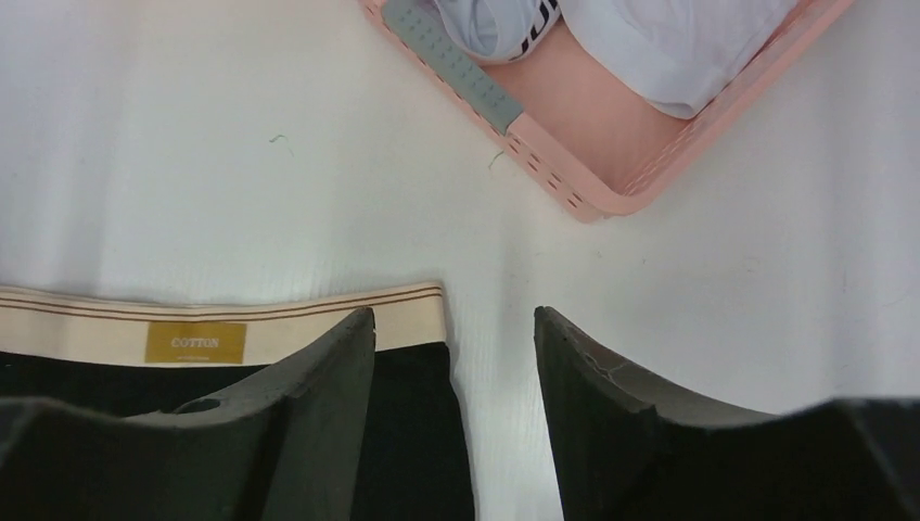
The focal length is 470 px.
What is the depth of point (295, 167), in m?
0.280
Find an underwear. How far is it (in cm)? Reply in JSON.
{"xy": [123, 358], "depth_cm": 26.7}
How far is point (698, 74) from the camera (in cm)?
27.8
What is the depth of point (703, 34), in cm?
28.0
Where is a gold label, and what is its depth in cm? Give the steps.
Location: (193, 342)
Edges: (147, 342), (244, 342)
Span in pixels = 244 - 147 = 97 px
True span ≈ 5.8 cm
Distance = focal length × true span / span in pixels = 470 × 5.8 / 97 = 28.1 cm
